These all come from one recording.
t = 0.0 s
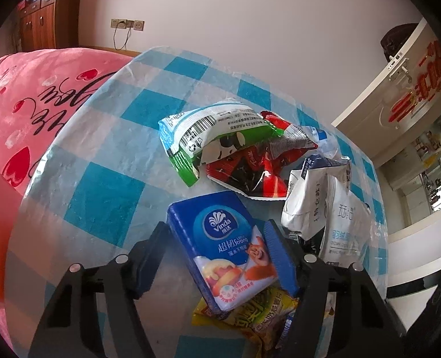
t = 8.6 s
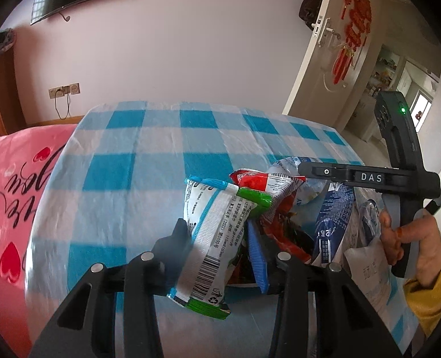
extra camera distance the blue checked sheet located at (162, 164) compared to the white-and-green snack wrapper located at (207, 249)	9.5 cm
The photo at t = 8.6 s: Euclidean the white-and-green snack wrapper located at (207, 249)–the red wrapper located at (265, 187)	7.7 cm
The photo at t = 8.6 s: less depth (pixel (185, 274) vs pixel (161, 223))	pixel (185, 274)
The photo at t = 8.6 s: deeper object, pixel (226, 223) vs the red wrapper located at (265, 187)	the red wrapper located at (265, 187)
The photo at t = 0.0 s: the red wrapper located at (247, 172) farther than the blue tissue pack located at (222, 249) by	5.7 cm
